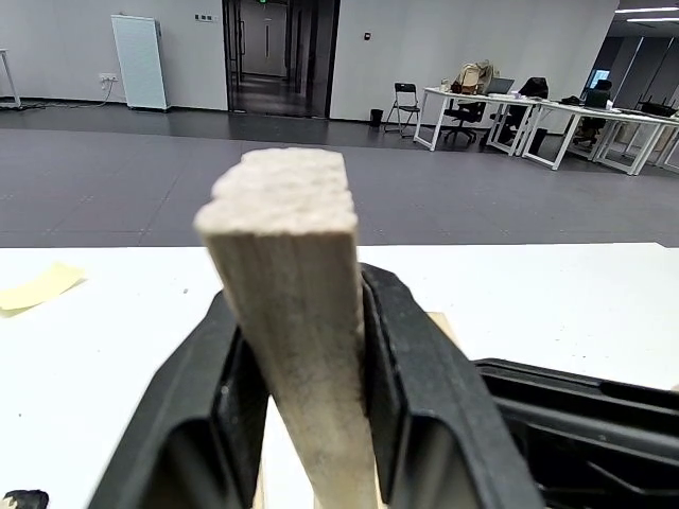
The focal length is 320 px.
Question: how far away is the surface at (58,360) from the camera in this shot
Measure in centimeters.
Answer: Maybe 25.4 cm.

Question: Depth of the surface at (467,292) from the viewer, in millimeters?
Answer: Approximately 388 mm.

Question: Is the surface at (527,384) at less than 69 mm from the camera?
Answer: No.

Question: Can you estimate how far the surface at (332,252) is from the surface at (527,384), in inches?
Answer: Approximately 3.8 in.

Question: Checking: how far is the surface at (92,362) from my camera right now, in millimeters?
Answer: Approximately 256 mm.

